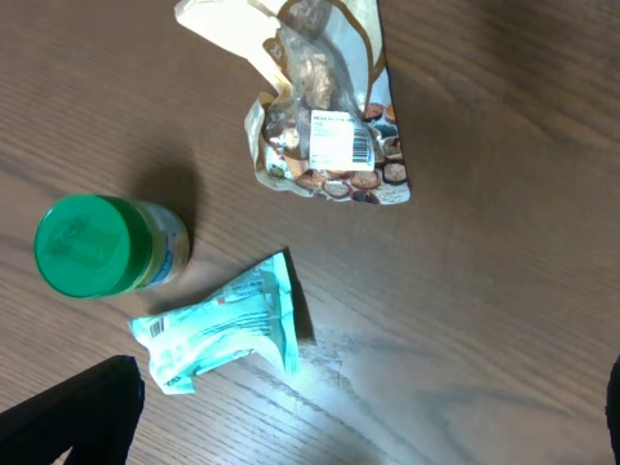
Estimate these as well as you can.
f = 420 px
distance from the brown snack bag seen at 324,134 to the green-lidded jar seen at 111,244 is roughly 6 in
